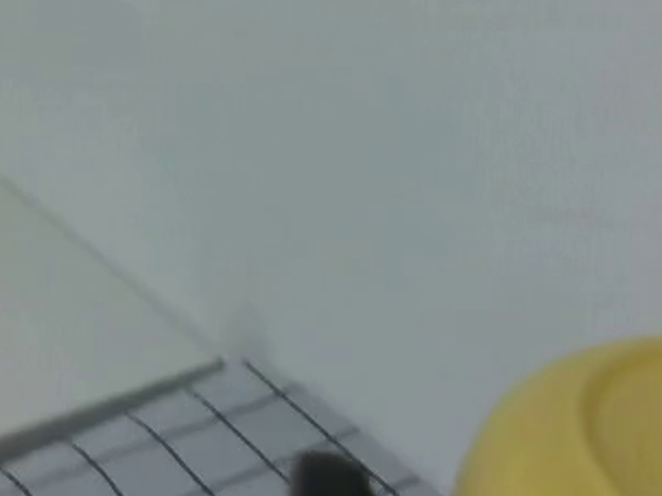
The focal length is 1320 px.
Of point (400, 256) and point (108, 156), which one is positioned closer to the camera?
point (400, 256)

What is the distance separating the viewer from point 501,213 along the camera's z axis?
1.826 feet

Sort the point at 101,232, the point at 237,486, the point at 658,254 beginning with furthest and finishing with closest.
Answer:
the point at 101,232, the point at 237,486, the point at 658,254

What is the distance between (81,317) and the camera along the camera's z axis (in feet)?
2.62

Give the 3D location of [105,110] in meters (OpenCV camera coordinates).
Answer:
(-0.133, -0.082, 0.773)

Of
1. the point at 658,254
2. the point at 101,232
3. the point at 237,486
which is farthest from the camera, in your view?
the point at 101,232

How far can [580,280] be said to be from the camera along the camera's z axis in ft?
1.76

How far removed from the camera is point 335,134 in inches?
24.57

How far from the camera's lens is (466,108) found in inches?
21.81

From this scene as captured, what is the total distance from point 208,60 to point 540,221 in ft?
0.72

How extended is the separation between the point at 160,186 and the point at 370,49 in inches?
8.25

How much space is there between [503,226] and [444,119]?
52 mm

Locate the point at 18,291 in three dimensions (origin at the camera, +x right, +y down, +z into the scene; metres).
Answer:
(-0.197, 0.028, 0.822)

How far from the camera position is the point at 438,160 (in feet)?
1.89

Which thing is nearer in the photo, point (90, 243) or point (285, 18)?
point (285, 18)

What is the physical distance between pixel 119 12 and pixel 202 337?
0.643 feet

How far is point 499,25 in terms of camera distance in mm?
527

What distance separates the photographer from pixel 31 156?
860mm

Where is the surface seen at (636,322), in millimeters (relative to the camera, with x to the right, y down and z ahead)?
(115, 28, 518)

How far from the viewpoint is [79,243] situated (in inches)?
34.20

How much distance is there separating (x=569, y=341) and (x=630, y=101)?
4.32 inches

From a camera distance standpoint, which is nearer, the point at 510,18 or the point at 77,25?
the point at 510,18

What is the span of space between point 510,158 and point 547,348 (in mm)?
81
